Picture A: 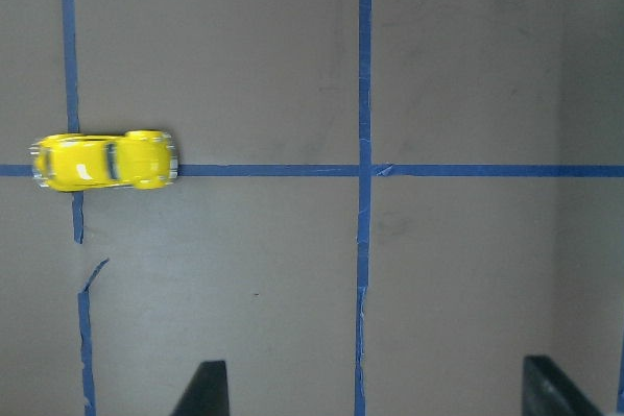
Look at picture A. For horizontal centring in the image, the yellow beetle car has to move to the right.
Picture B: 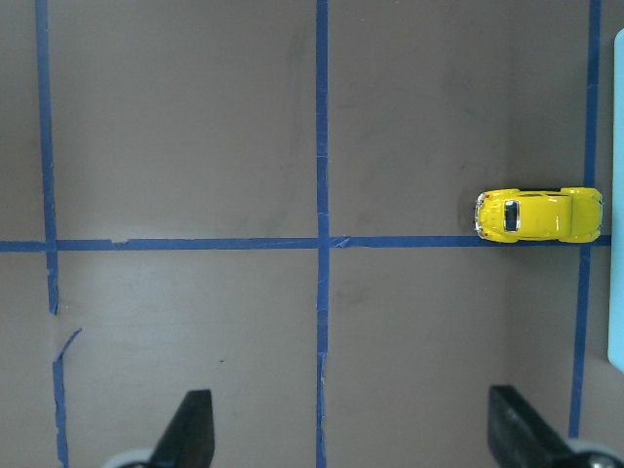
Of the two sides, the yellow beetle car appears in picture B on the right.
